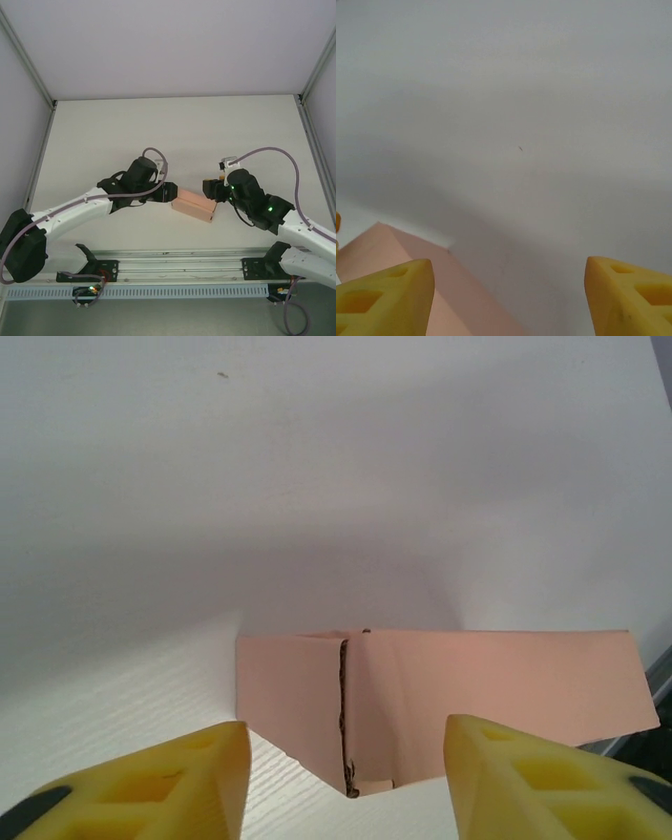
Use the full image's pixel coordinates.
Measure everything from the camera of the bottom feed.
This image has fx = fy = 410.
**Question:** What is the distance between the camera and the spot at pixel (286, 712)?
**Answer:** approx. 5.3 inches

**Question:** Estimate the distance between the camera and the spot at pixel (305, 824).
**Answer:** approx. 8.0 inches

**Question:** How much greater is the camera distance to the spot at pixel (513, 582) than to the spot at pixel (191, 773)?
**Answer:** approx. 9.2 inches

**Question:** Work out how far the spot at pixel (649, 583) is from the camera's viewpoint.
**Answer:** approx. 16.0 inches

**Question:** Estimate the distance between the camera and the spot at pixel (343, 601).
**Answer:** approx. 8.9 inches

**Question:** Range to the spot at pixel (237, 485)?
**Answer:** approx. 8.0 inches

